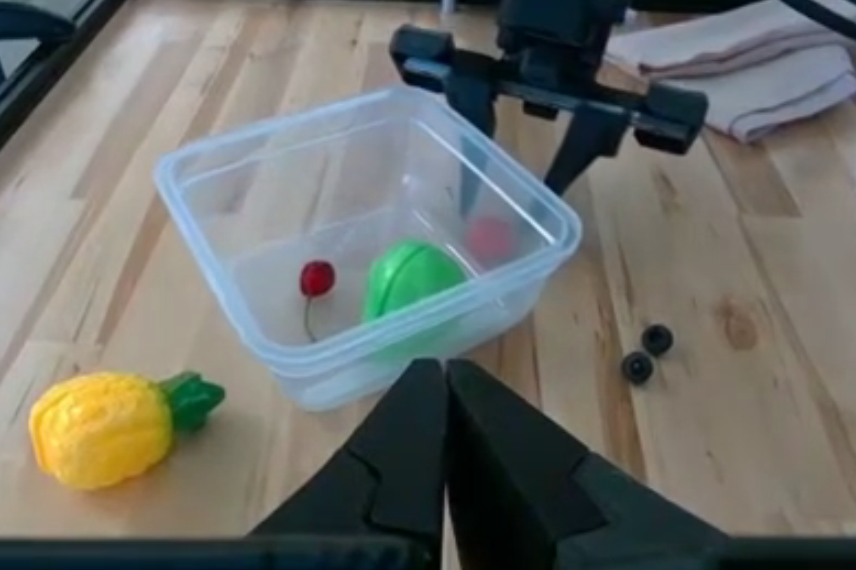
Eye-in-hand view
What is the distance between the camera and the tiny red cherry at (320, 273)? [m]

0.388 metres

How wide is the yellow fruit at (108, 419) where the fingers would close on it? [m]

0.043 metres

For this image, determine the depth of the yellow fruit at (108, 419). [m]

0.290 metres

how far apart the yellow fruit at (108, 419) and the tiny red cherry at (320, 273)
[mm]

138 millimetres

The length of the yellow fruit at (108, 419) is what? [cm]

6.5 centimetres

